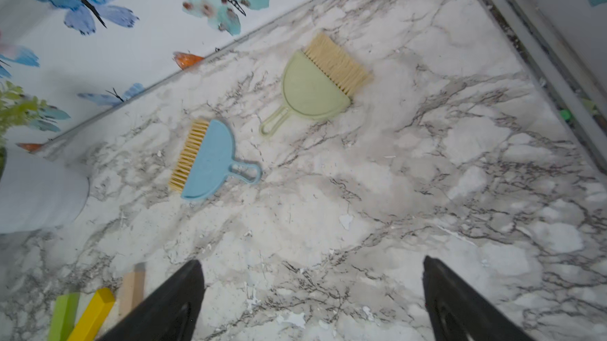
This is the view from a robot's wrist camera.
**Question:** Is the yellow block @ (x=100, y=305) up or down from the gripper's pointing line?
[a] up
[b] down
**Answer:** b

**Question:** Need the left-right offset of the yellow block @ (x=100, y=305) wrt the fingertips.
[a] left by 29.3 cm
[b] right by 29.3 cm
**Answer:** a

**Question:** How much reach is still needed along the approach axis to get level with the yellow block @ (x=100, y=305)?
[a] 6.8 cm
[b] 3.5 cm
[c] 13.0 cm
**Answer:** c

